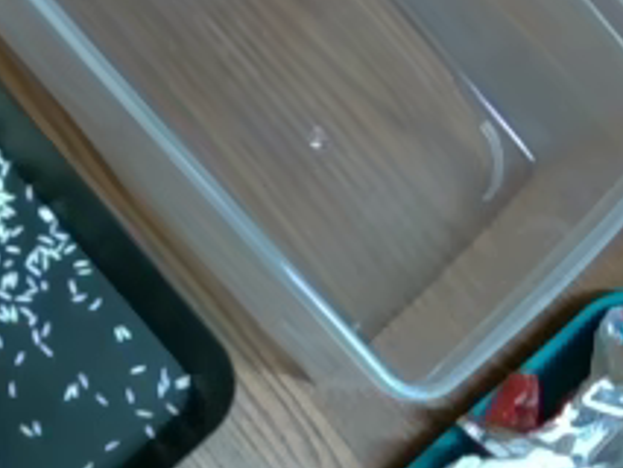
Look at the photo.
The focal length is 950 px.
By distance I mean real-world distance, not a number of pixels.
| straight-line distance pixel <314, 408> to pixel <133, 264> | 105 mm. |
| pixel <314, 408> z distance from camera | 427 mm. |
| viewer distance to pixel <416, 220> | 463 mm. |
